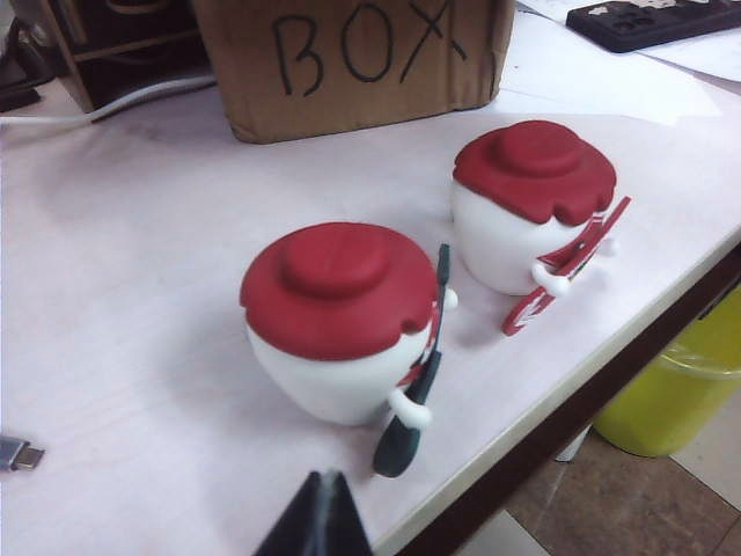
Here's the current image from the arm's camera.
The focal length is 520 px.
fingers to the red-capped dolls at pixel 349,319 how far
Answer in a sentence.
The fingertips are 6.8 cm from the red-capped dolls at pixel 349,319.
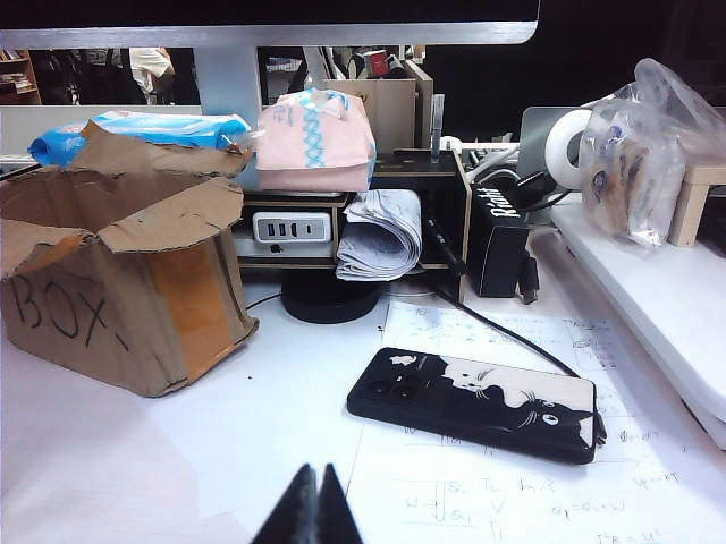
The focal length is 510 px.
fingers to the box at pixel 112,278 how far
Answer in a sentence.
The fingertips are 30.0 cm from the box at pixel 112,278.
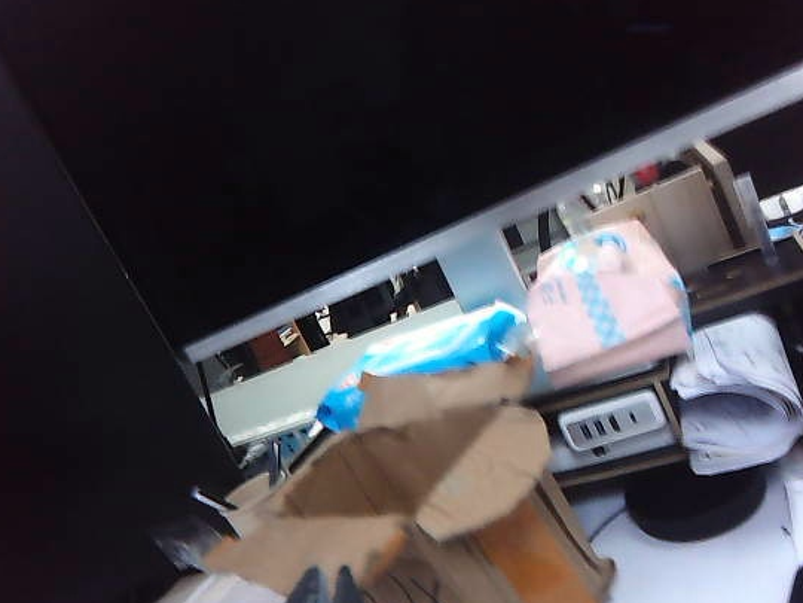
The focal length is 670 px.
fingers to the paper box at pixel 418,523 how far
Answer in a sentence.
The fingertips are 29.7 cm from the paper box at pixel 418,523.
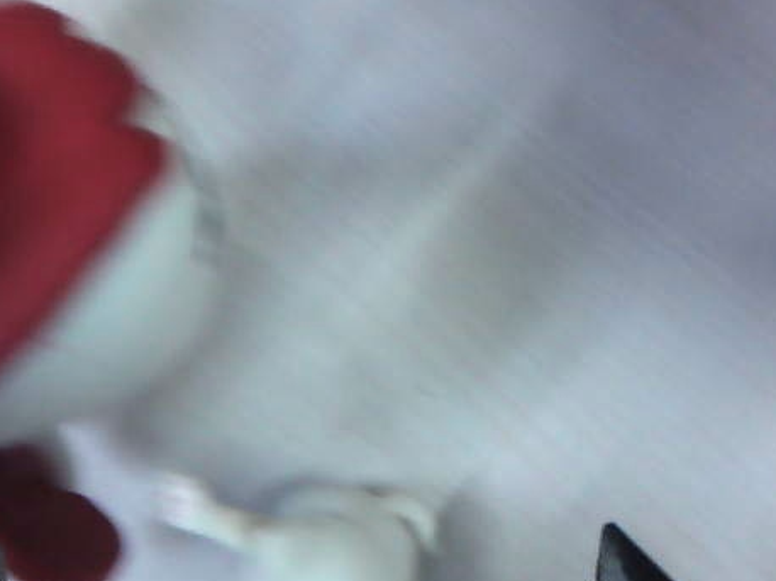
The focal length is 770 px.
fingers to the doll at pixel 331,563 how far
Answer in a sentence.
The fingertips are 4.8 cm from the doll at pixel 331,563.
